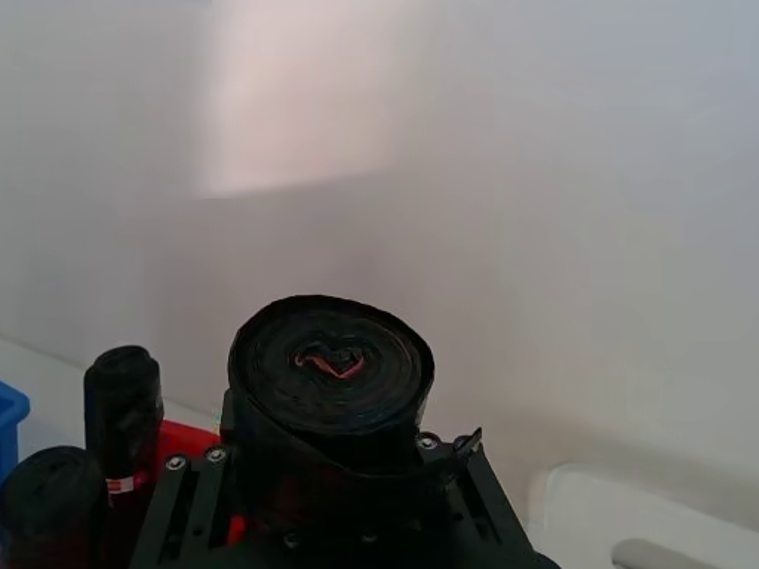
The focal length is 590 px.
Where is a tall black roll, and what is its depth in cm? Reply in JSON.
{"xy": [331, 374], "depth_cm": 13.0}
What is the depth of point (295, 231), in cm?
43.6
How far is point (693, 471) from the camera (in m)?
0.381
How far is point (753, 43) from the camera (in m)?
0.297
